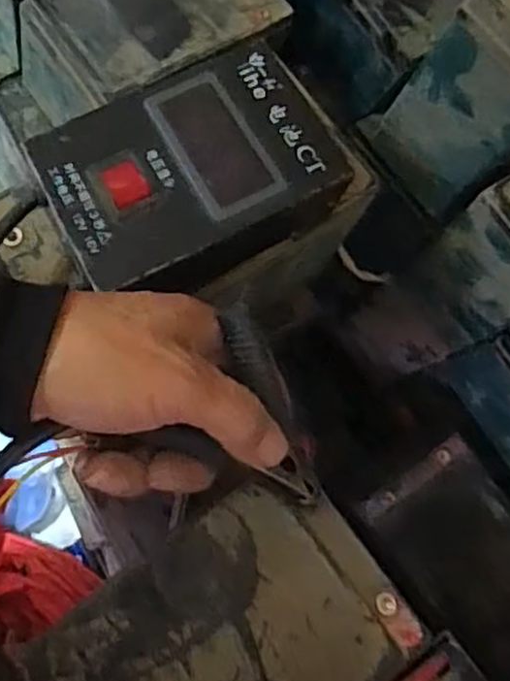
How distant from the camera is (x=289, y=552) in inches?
13.57

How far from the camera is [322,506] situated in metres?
0.352

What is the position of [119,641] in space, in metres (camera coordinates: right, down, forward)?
(-0.059, 0.122, 0.321)

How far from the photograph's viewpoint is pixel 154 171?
1.133 feet

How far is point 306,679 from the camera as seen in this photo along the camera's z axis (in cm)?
33.2

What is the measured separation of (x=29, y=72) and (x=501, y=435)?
0.428m

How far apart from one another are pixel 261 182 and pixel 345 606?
0.629 ft

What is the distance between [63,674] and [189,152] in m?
0.237

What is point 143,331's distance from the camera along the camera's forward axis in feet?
0.947

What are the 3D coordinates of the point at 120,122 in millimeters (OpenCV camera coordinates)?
(-68, -111, 346)

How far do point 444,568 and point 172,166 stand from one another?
1.240ft

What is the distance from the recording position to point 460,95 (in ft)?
1.350

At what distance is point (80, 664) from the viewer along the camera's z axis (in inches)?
12.49

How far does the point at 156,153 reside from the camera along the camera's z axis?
347mm

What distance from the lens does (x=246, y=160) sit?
1.160 ft

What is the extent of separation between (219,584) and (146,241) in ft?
0.502

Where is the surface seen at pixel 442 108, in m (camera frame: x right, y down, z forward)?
(0.111, -0.141, 0.430)

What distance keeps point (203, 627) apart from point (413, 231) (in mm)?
323
